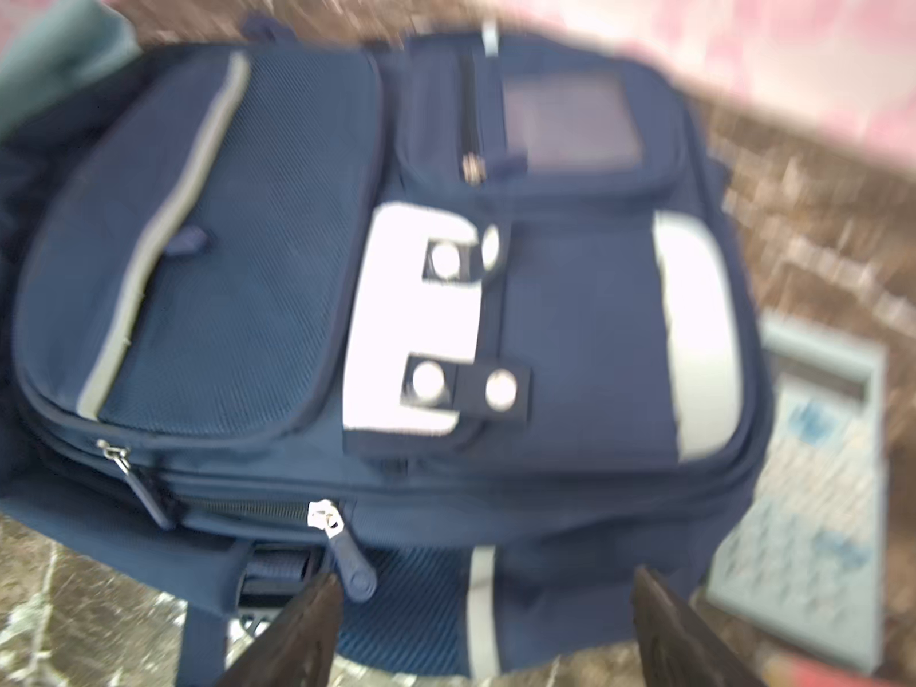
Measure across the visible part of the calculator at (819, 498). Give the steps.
True size ≈ 17.0 cm
Edge pixels: (790, 641), (852, 338)
Size in pixels = √((852 − 790)² + (641 − 338)²) = 309 px
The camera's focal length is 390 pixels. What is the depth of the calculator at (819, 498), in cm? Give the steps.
Depth = focal length × true size ÷ size in pixels = 390 × 17.0 ÷ 309 = 21.5 cm
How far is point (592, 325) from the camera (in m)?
0.189
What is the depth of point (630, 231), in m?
0.211
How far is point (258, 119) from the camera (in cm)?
24.4
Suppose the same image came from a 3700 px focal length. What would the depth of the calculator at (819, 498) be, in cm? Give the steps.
Depth = focal length × true size ÷ size in pixels = 3700 × 17.0 ÷ 309 = 203.6 cm
